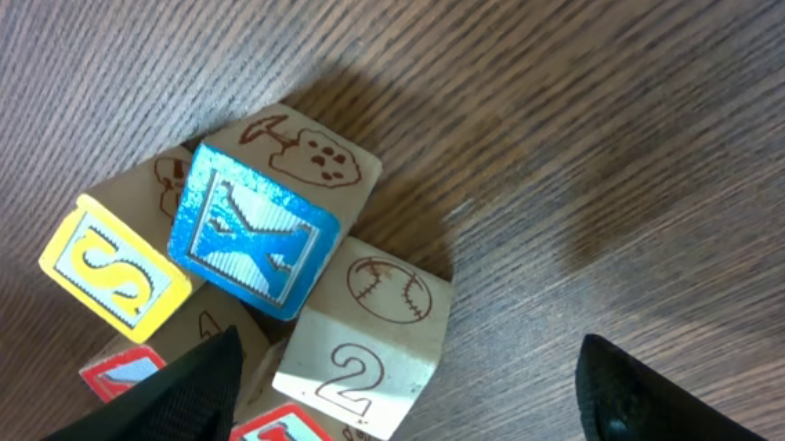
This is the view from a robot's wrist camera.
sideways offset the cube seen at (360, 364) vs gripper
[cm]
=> 1.0 left
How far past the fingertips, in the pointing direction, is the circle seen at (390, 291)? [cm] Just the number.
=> 1.2
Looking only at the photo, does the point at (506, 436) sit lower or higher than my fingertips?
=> lower
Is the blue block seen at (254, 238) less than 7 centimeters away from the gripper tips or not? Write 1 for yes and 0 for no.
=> 1
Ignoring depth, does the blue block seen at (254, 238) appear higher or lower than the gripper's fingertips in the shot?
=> higher
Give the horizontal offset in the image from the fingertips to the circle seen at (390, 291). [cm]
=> 0.4 left
